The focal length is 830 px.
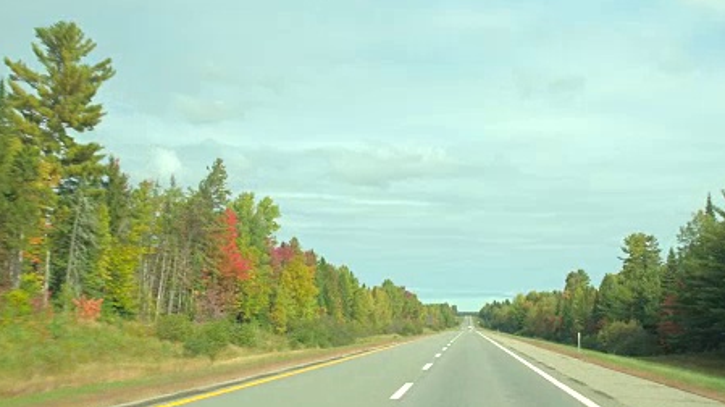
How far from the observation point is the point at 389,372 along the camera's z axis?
27945 millimetres

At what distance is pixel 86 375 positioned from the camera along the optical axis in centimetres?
2903

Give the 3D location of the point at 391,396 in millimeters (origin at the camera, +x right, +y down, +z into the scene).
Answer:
(660, 4302, 18567)

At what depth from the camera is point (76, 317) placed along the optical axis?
190ft

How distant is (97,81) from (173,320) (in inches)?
729

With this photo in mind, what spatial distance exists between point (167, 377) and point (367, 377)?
5.83 metres

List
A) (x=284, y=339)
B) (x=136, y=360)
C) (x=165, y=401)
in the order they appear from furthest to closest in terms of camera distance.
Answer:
(x=284, y=339)
(x=136, y=360)
(x=165, y=401)

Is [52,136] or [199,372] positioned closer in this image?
[199,372]

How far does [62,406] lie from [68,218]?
59190mm

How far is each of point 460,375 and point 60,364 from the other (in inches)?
753

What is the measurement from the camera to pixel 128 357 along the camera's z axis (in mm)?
45742

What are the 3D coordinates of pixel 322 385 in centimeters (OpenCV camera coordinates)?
(-103, 468, 2157)

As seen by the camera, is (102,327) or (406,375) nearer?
(406,375)

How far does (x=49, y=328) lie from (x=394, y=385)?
27.9m

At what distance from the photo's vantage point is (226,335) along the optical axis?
52.9 metres

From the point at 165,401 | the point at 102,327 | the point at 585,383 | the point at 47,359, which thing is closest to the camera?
the point at 165,401

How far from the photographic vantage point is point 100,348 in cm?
4549

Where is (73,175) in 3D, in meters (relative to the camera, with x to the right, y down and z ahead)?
(-21.50, -2.14, 62.75)

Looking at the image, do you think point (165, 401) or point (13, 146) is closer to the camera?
point (165, 401)

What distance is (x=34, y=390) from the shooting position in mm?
21636

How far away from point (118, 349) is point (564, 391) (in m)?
32.5

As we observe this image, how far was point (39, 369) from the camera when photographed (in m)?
33.7

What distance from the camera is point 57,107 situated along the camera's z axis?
2377 inches
